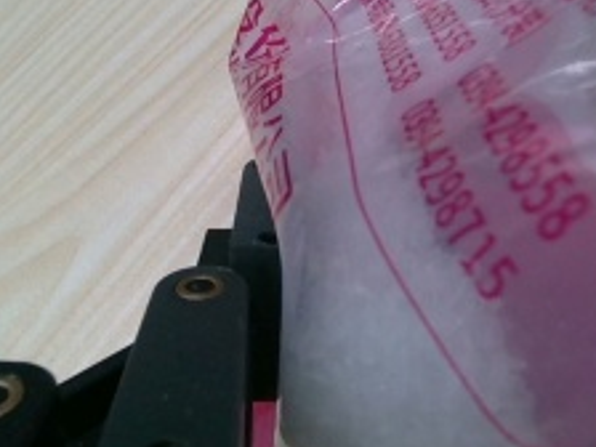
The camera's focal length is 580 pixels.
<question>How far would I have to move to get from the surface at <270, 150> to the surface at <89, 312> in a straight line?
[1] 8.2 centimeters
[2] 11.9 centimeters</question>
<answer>1</answer>
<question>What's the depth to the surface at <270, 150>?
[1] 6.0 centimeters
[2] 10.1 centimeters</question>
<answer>2</answer>
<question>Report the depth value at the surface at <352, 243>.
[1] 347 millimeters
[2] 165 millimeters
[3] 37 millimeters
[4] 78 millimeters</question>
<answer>4</answer>
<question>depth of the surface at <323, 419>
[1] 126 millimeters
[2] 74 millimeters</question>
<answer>2</answer>
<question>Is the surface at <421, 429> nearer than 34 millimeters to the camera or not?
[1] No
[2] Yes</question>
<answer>1</answer>
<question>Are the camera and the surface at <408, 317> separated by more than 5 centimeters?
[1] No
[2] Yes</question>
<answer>2</answer>
